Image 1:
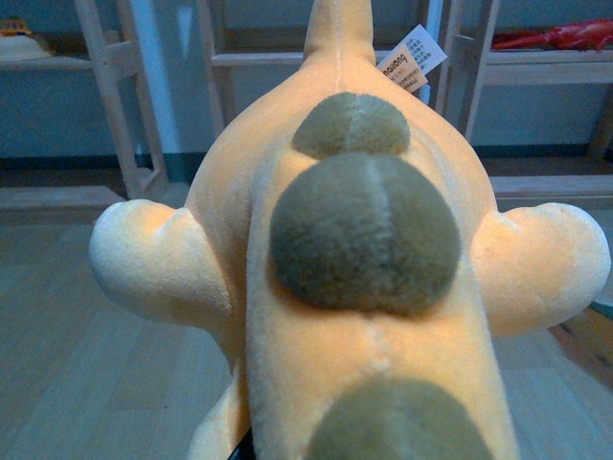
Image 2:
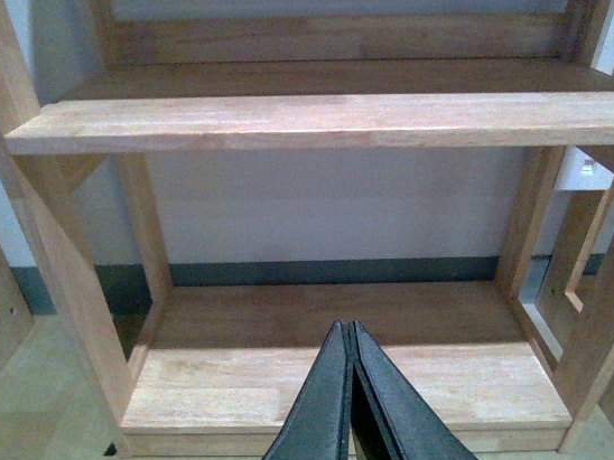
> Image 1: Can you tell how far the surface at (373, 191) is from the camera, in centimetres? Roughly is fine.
Roughly 5 cm
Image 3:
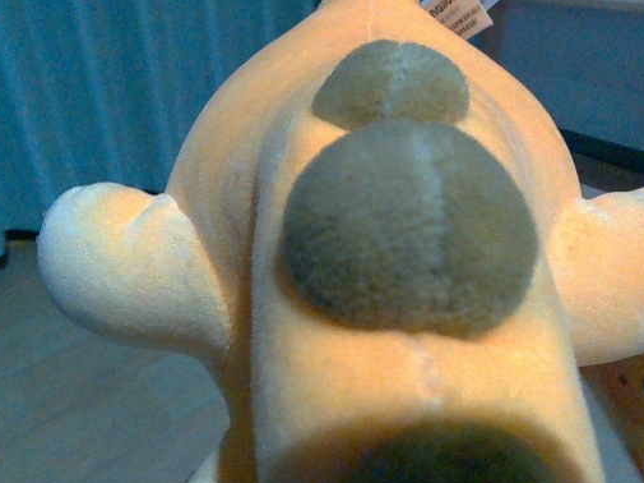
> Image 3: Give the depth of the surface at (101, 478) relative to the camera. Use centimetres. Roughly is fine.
Roughly 66 cm
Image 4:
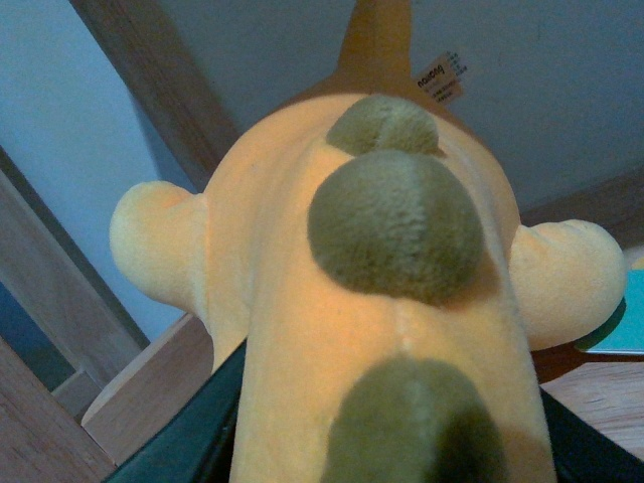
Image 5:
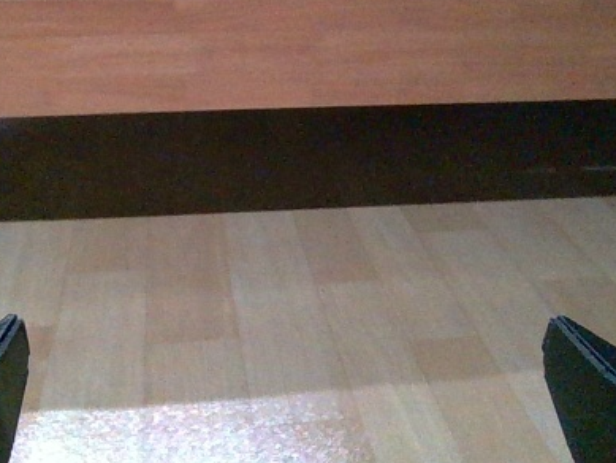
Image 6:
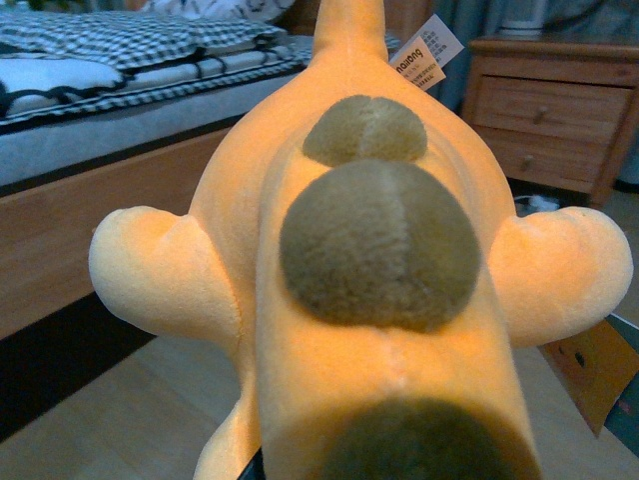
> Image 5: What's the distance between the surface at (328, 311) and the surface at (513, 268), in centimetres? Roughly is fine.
Roughly 31 cm
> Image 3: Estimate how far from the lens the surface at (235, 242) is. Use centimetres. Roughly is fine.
Roughly 11 cm
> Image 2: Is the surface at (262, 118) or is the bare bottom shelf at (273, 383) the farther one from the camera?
The bare bottom shelf at (273, 383)
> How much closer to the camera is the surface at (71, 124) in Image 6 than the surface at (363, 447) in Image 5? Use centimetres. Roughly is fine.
17 cm
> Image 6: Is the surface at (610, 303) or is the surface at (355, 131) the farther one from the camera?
The surface at (610, 303)
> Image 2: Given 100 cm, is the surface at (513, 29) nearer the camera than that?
Yes
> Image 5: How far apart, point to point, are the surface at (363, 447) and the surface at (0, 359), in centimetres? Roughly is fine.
Roughly 69 cm
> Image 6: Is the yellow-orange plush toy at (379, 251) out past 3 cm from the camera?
Yes
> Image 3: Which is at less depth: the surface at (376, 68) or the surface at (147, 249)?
The surface at (376, 68)
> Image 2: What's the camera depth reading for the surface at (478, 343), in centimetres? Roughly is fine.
Roughly 72 cm
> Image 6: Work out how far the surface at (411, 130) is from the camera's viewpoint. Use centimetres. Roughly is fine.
Roughly 7 cm
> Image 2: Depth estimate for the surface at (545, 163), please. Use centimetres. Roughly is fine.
Roughly 67 cm
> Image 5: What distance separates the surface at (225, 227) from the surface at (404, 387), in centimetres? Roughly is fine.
Roughly 40 cm
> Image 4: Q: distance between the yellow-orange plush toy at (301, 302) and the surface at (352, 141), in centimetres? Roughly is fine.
Roughly 3 cm
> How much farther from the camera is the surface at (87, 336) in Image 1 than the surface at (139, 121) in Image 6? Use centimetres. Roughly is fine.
15 cm
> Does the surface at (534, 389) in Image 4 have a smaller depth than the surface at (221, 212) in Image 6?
Yes
